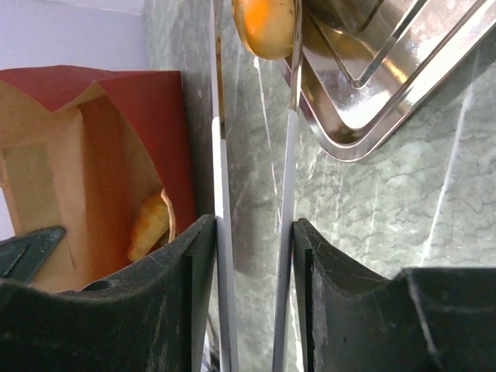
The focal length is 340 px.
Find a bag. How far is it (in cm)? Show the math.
Pixel: (90, 129)
Edge pixels: (4, 183), (190, 164)
Apparent size = √((190 - 4)² + (183 - 164)²) = 187 px
True size ≈ 22.1 cm
Depth = focal length × true size / apparent size = 340 × 22.1 / 187 = 40.2 cm
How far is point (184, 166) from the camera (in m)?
0.487
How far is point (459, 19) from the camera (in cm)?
15.0
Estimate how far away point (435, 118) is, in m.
0.168
